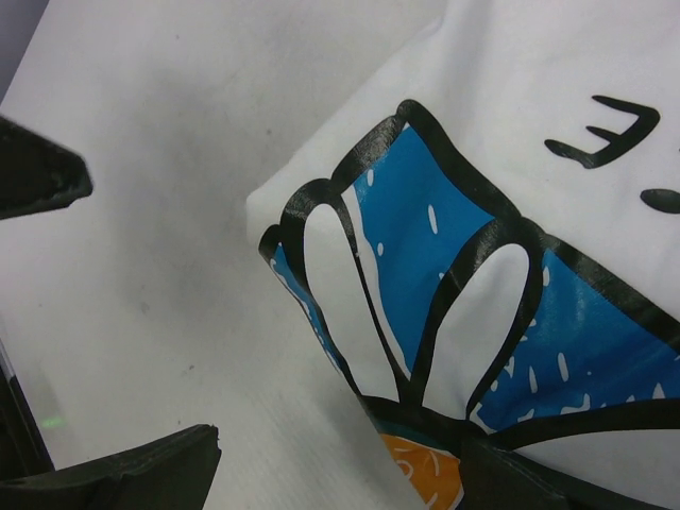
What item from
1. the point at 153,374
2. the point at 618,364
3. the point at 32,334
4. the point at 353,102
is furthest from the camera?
the point at 32,334

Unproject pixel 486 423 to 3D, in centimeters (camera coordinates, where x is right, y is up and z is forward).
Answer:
(5.3, -6.1, 14.9)

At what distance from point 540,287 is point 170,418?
20.0cm

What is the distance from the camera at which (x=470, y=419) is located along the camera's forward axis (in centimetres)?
15.1

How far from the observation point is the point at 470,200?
0.528 ft

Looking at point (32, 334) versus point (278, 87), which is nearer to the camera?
point (278, 87)

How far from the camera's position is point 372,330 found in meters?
0.176

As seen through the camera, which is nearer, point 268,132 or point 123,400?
point 268,132

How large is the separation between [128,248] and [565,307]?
0.224 metres

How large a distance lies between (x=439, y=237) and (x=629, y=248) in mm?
63

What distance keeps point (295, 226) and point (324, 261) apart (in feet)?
0.067

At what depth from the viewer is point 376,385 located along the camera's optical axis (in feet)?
0.571

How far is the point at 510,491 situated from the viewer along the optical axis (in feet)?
0.340

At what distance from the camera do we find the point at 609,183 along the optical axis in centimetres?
14.5

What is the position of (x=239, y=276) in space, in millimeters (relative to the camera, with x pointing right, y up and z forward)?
(-47, -11, 202)

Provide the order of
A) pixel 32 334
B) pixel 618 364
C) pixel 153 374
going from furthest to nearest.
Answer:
pixel 32 334 > pixel 153 374 > pixel 618 364

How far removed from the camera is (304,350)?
0.611 feet

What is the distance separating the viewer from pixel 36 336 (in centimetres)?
29.4

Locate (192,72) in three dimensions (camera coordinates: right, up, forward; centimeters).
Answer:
(-7.5, 9.3, 21.4)

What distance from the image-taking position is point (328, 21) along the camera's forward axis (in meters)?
0.174

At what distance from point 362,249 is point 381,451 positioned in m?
0.083

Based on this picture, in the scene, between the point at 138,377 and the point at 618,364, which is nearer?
the point at 618,364

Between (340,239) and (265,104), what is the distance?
0.072 m
